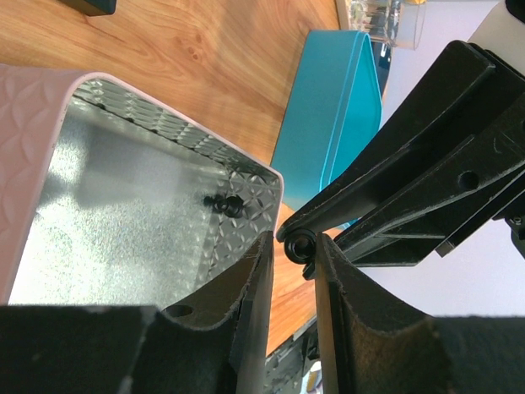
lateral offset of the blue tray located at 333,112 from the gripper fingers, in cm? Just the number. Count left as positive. -3.5
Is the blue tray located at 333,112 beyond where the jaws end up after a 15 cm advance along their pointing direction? yes
